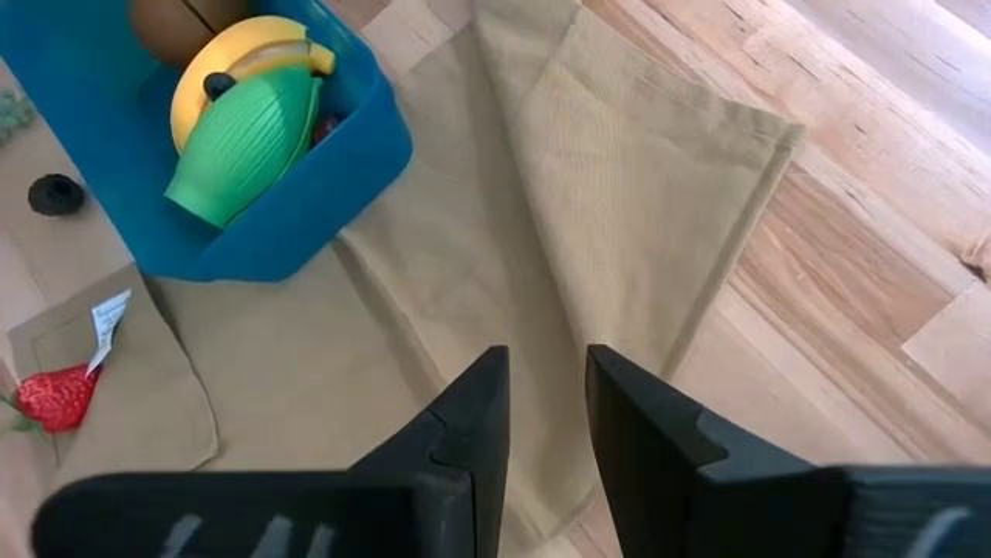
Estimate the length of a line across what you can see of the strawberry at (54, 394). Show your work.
True span: about 3.1 cm
Opposite edges: (50, 372), (63, 431)
Span in pixels = sqrt((63 - 50)^2 + (431 - 372)^2) = 60 px
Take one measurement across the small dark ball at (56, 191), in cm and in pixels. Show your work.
True span: about 2.4 cm
Opposite edges: (56, 174), (56, 216)
Span in pixels = 216 - 174 = 42 px
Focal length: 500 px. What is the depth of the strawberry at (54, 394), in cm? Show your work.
Distance = focal length * true span / span in pixels = 500 * 3.1 / 60 = 25.8 cm
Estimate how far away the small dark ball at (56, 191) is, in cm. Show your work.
Distance = focal length * true span / span in pixels = 500 * 2.4 / 42 = 28.6 cm
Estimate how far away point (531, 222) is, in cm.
24.8
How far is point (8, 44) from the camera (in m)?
0.241
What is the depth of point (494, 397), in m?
0.080
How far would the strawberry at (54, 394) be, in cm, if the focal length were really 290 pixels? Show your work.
Distance = focal length * true span / span in pixels = 290 * 3.1 / 60 = 15.0 cm
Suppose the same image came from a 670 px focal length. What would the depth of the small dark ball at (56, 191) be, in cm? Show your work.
Distance = focal length * true span / span in pixels = 670 * 2.4 / 42 = 38.3 cm
